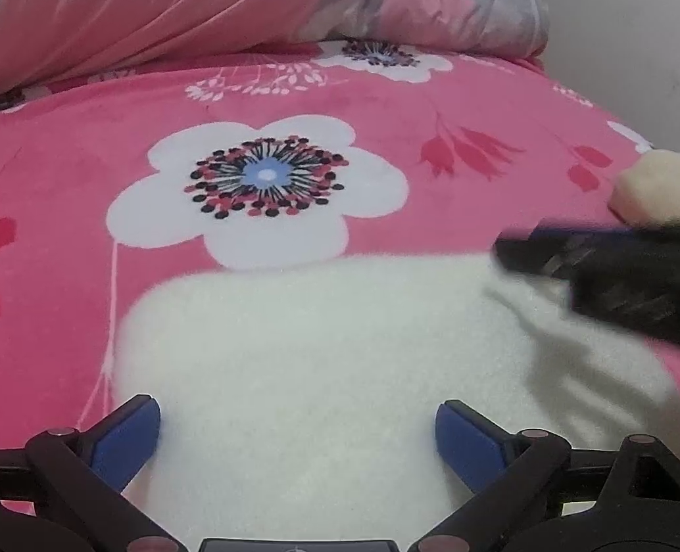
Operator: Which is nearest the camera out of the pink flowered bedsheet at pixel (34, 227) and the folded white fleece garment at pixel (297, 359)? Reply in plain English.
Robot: Out of the pink flowered bedsheet at pixel (34, 227) and the folded white fleece garment at pixel (297, 359), closest to the camera is the folded white fleece garment.
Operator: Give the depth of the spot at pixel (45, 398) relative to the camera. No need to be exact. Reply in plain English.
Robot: Seen from the camera, the spot at pixel (45, 398) lies at a depth of 218 mm.
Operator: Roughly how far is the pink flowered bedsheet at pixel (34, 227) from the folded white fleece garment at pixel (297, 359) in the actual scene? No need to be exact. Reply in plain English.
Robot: The 3D distance between the pink flowered bedsheet at pixel (34, 227) and the folded white fleece garment at pixel (297, 359) comes to 282 mm.
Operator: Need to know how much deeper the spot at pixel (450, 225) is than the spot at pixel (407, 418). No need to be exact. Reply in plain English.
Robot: From the viewpoint, the spot at pixel (450, 225) is farther than the spot at pixel (407, 418) by approximately 226 mm.
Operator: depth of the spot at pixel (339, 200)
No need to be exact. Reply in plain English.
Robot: The depth of the spot at pixel (339, 200) is 392 mm.
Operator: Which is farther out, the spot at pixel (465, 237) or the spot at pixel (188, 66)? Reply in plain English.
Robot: Of the pair the spot at pixel (465, 237) and the spot at pixel (188, 66), the one farther out is the spot at pixel (188, 66).
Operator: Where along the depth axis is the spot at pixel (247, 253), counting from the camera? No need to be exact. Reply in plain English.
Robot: The distance from the camera to the spot at pixel (247, 253) is 327 mm.
